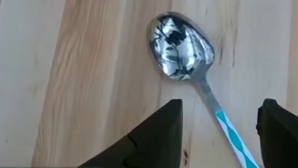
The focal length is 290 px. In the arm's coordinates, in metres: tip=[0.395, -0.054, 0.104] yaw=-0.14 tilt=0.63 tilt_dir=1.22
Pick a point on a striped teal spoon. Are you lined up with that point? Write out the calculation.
Striped teal spoon: pixel (207, 92)
Where the gripper would land if lowered vertically: (184, 126)
Gap right in the picture: about 0.015 m
Gap up in the picture: about 0.023 m
Picture right, in the arm's axes = (cos(yaw), sin(yaw)) = (cos(-0.14), sin(-0.14)) = (0.990, -0.140)
Picture up, in the arm's axes = (-sin(yaw), cos(yaw)) = (0.140, 0.990)
Move = gap right * picture right + gap up * picture up = 0.015 * (0.990, -0.140) + 0.023 * (0.140, 0.990) = (0.018, 0.021) m
Goal = tip + move = (0.395, -0.054) + (0.018, 0.021) = (0.413, -0.033) m
Distance to move = sqrt(0.018^2 + 0.021^2) = 0.028 m
Lined up (within 0.02 m)? 0.028 >= 0.02, so no
